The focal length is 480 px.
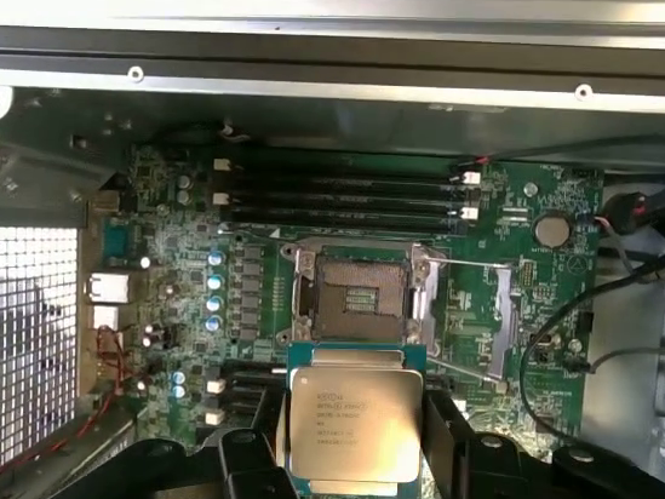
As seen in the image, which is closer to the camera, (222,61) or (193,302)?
(222,61)

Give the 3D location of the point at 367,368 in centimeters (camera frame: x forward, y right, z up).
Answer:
(14.1, 1.0, -3.6)

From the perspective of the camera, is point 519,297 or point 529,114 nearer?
point 529,114

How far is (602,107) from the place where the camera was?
0.149 metres

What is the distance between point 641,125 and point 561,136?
3.5 centimetres

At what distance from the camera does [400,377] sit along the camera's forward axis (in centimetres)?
14.0

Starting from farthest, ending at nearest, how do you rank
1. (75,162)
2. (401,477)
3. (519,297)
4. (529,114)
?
(519,297) > (75,162) > (529,114) > (401,477)

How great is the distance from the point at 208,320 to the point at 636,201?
0.259m

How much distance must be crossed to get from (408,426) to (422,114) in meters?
0.132

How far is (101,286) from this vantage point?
0.280m

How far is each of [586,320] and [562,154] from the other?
4.04 inches

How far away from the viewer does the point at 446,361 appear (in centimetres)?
30.4

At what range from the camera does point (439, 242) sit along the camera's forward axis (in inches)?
11.89

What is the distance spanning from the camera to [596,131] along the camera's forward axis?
22.3 centimetres

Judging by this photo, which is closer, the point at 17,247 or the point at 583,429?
the point at 17,247

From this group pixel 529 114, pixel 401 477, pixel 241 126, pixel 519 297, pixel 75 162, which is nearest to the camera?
pixel 401 477

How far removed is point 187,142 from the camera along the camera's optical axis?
0.296 metres

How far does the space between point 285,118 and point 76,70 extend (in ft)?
0.355

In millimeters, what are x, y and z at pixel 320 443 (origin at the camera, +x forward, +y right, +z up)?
(139, -4, -58)

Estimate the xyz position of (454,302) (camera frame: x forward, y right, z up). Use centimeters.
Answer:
(30.3, 7.7, -3.4)

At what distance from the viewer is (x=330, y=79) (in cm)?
15.0

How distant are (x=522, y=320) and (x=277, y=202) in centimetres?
17.2

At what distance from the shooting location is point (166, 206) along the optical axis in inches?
12.10
